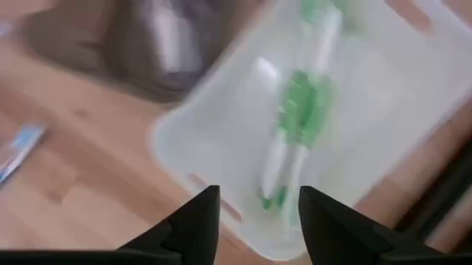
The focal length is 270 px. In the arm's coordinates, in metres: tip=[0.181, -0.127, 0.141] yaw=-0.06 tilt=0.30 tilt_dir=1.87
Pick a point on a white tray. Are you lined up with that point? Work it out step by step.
White tray: pixel (409, 73)
Going straight down, the gripper lands at: (262, 156)
Error right in the image ≈ 0.130 m
Error up in the image ≈ 0.076 m
Image right, in the arm's axes = (cos(yaw), sin(yaw)) = (cos(-0.06), sin(-0.06)) = (0.998, -0.060)
Image up, in the arm's axes = (-sin(yaw), cos(yaw)) = (0.060, 0.998)
Move = error right · image right + error up · image up = 0.130 · (0.998, -0.060) + 0.076 · (0.060, 0.998) = (0.134, 0.068) m
New position = tip + move = (0.181, -0.127) + (0.134, 0.068) = (0.315, -0.059) m
Distance to move = √(0.134² + 0.068²) = 0.150 m
Lined up (within 0.02 m)? 0.150 ≥ 0.02, so no
